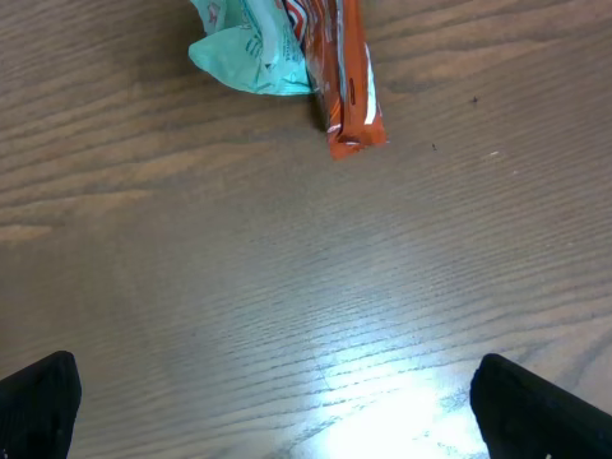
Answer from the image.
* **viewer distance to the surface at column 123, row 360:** 271mm
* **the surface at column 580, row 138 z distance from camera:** 273mm
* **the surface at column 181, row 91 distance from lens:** 262mm
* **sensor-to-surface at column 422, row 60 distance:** 266mm
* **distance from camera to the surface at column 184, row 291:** 270mm
